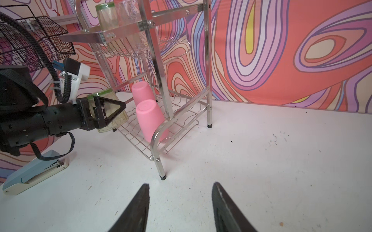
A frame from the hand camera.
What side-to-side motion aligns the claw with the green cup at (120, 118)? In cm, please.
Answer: It comes to 15.1 centimeters left.
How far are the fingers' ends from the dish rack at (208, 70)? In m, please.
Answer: It's 0.315 meters.
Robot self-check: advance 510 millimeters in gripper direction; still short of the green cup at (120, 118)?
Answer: No.
